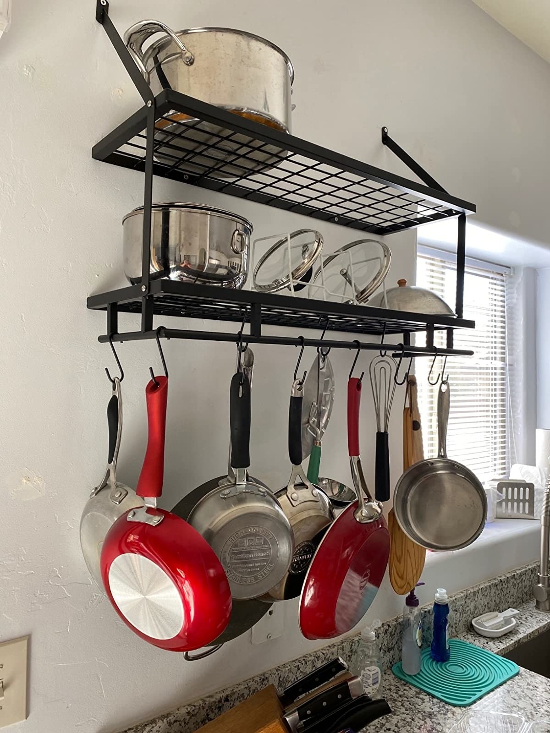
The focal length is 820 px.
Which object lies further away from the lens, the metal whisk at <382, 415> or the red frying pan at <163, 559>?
The metal whisk

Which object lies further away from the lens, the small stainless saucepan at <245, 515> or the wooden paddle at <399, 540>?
The wooden paddle

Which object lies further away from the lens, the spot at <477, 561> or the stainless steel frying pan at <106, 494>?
The spot at <477, 561>

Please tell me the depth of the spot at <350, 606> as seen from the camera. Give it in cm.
149.3 centimetres

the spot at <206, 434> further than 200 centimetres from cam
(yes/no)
No

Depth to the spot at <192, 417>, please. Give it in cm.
149.0 centimetres

